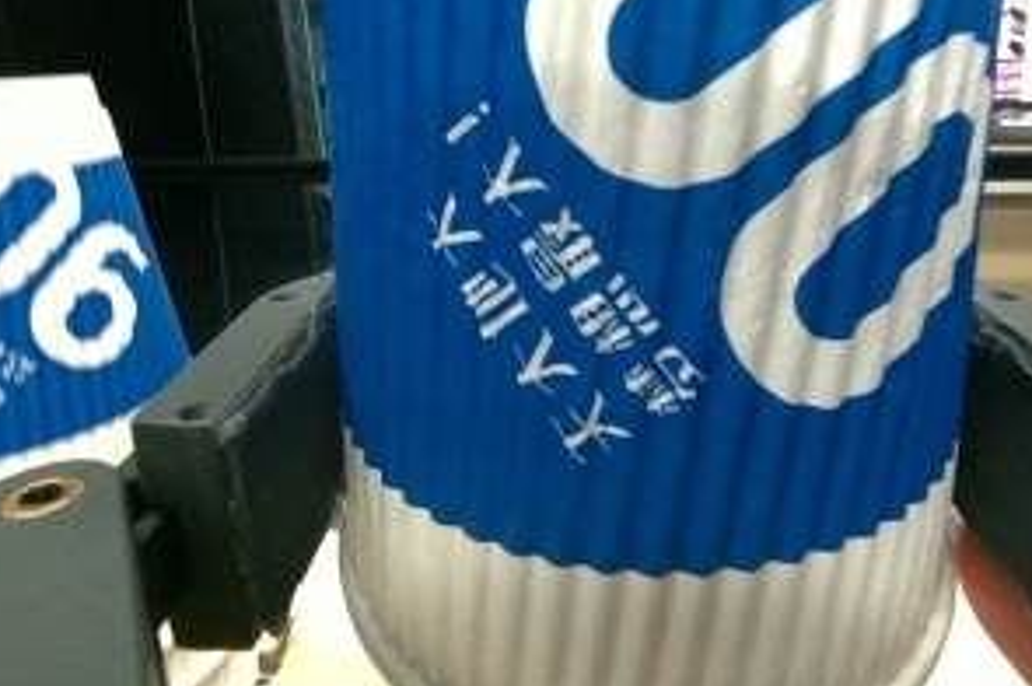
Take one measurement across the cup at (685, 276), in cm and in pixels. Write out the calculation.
True size ≈ 5.8 cm
Edge pixels: (337, 276), (974, 276)
Size in the image = 974 - 337 = 637 px
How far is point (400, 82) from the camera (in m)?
0.060
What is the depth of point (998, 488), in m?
0.082
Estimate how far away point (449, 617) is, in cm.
7.0
